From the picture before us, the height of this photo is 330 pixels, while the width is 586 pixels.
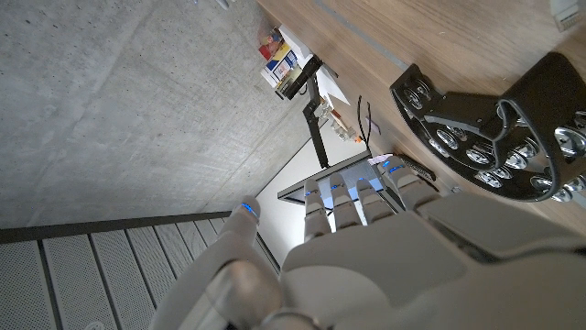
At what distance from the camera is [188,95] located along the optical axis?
1.127 meters

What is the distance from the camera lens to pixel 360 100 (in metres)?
0.697

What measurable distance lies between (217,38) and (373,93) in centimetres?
86.7

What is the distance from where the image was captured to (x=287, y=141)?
2202mm

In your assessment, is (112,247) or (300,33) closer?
(300,33)

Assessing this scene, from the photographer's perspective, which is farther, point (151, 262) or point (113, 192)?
point (151, 262)

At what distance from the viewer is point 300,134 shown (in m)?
2.287

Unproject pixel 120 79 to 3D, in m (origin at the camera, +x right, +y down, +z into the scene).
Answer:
(-0.746, -0.379, 0.872)

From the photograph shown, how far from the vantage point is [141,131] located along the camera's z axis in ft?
3.613

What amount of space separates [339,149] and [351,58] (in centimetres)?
195.1

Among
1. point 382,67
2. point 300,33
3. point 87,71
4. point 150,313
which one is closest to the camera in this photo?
point 382,67

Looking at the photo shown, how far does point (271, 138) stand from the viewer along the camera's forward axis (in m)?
1.971

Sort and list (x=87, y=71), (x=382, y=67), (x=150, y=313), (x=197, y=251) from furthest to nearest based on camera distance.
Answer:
(x=197, y=251), (x=150, y=313), (x=87, y=71), (x=382, y=67)

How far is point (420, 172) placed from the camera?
2.517 feet

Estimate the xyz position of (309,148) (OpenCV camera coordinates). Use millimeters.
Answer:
(189, -314, 2552)

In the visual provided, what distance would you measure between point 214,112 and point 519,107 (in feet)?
4.579

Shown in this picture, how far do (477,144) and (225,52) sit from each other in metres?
1.161

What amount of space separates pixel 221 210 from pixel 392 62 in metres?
2.292

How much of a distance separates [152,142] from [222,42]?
2.184ft

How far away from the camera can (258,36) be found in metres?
1.156

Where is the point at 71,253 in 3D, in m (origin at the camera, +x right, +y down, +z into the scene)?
(-1.228, 0.397, 1.122)

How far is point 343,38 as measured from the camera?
45.6 cm
